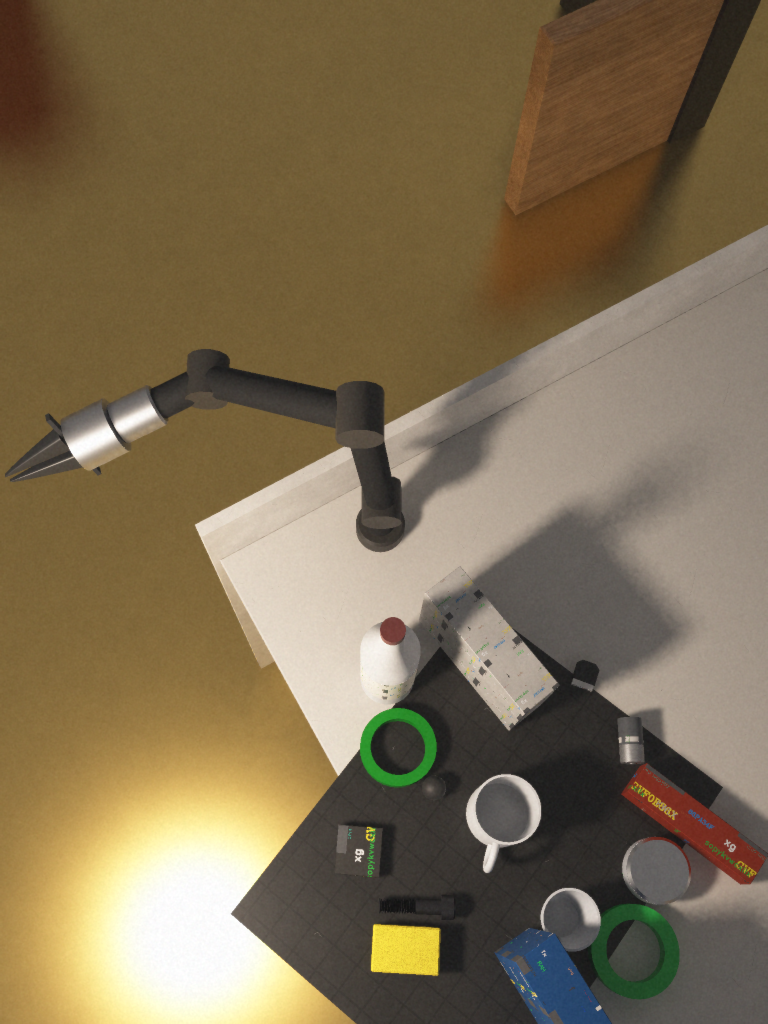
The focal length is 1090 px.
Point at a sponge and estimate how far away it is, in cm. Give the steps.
Position in the image: (405, 949)
Endpoints: (372, 947), (439, 951)
Apparent span = sqrt((439 - 372)^2 + (951 - 947)^2) = 67 px
True span ≈ 8.7 cm
Depth = focal length * true span / apparent span = 1090 * 8.7 / 67 = 141.5 cm
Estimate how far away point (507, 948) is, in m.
1.38
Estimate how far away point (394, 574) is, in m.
1.59
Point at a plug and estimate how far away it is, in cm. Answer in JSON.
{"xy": [585, 675], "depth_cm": 153.4}
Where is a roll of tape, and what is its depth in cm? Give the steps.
Position in the image: (406, 718)
Endpoints: (370, 774), (425, 720)
Apparent span = sqrt((425 - 370)^2 + (774 - 720)^2) = 77 px
True span ≈ 10.4 cm
Depth = focal length * true span / apparent span = 1090 * 10.4 / 77 = 147.2 cm
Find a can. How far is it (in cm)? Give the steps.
Position in the image: (656, 870)
Endpoints: (622, 871), (690, 871)
Apparent span = 690 - 622 = 68 px
True span ≈ 8.9 cm
Depth = focal length * true span / apparent span = 1090 * 8.9 / 68 = 142.7 cm
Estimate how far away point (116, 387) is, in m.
2.57
